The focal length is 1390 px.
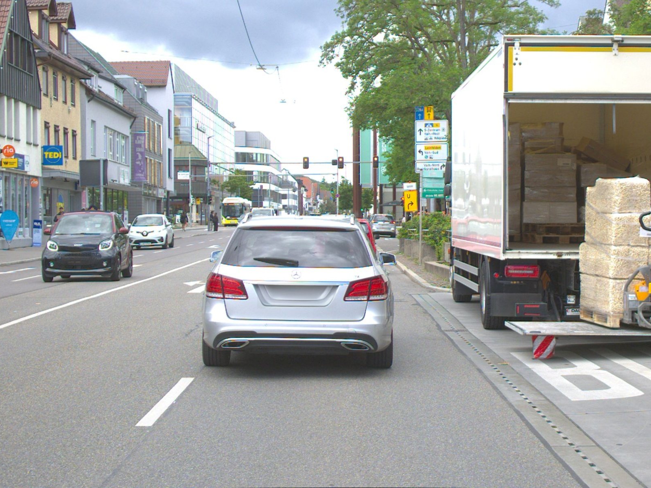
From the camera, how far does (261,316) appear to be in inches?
484

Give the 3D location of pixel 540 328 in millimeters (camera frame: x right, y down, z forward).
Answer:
(2303, 902, 14874)

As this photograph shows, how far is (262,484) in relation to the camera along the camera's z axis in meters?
7.92

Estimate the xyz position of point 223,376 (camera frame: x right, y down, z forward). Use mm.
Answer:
(-946, 1221, 12955)

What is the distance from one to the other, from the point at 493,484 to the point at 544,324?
302 inches

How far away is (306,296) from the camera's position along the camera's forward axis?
1232 cm

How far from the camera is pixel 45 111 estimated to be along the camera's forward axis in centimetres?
6242

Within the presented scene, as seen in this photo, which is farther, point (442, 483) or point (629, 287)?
point (629, 287)

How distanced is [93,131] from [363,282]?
63592 mm

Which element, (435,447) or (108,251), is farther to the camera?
(108,251)

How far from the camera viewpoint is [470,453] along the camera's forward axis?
890cm

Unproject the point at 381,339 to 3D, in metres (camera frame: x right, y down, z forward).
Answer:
(0.50, 0.83, 12.24)

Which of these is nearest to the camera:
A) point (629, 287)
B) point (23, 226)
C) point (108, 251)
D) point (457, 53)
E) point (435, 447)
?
point (435, 447)

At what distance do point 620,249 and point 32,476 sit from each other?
8.05m

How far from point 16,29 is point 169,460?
168ft

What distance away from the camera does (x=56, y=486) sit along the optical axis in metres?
7.79

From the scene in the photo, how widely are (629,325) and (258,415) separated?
513 cm

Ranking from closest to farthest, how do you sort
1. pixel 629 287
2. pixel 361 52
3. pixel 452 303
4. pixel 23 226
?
pixel 629 287 < pixel 452 303 < pixel 23 226 < pixel 361 52

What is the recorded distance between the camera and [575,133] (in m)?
21.6

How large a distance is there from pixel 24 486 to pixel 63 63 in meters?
61.0

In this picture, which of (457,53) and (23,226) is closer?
(23,226)

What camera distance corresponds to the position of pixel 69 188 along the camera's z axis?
68079 millimetres

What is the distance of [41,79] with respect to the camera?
200 feet
